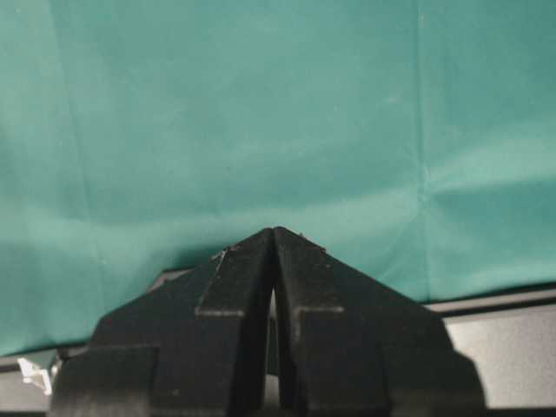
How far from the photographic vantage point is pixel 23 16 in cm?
31.1

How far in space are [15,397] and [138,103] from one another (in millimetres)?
217

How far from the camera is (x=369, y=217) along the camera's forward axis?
1.176 ft

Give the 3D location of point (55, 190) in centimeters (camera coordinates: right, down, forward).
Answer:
(-13.3, -1.6, 34.3)

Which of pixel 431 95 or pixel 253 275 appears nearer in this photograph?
pixel 253 275

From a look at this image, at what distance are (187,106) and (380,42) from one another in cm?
11.8

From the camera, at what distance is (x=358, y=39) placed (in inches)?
12.80

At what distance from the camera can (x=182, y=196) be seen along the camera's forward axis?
0.348 m

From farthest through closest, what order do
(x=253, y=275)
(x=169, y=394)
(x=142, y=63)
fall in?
(x=142, y=63) > (x=253, y=275) > (x=169, y=394)

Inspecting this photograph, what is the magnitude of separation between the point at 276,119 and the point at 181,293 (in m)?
0.249

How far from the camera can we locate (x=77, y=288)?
363mm

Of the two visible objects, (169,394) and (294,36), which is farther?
(294,36)

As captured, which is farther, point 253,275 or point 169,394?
point 253,275

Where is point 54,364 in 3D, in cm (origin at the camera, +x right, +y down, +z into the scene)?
(-14.1, 9.5, 36.2)

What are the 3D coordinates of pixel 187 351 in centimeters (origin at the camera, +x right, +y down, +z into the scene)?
(-1.2, 1.9, 7.9)

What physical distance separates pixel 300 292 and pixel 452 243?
0.285 m

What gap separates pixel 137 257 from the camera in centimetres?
35.8

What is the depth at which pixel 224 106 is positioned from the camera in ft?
1.092

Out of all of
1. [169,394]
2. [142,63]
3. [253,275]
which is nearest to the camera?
[169,394]

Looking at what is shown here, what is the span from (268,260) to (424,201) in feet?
0.813

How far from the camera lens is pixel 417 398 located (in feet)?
0.250

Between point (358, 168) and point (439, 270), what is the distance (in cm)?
9.0

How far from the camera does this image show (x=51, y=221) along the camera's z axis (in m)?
0.348
